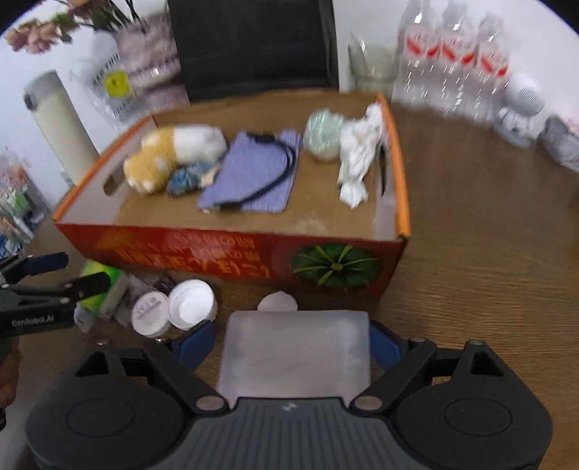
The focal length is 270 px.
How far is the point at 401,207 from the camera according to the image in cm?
15.0

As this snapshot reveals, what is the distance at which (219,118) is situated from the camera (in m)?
0.32

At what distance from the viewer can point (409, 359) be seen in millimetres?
75

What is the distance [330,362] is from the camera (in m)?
0.12

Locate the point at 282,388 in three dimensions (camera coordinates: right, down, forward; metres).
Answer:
(-0.004, 0.055, 0.107)

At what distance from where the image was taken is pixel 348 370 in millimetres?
115

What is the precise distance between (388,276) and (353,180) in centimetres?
10.4

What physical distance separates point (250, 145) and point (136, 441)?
336 millimetres

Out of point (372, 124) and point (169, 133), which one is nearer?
point (372, 124)

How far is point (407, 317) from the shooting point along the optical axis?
182 mm

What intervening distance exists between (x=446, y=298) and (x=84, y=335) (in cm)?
32.9

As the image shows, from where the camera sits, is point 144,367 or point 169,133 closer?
point 144,367

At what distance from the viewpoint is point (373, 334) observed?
0.382 feet

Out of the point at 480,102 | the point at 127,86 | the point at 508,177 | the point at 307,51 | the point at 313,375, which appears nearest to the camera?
the point at 313,375

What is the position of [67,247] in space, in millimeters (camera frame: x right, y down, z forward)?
(-313, -18, 281)

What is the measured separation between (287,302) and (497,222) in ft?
0.77

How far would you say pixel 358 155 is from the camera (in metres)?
0.22

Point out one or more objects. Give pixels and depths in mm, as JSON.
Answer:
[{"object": "frosted plastic container", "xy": [295, 356], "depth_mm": 118}]
